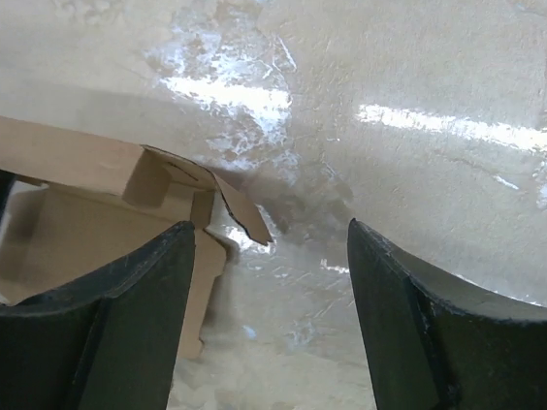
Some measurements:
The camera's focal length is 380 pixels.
Is the cardboard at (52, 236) found on the right side of the jaws from the camera's view?
No
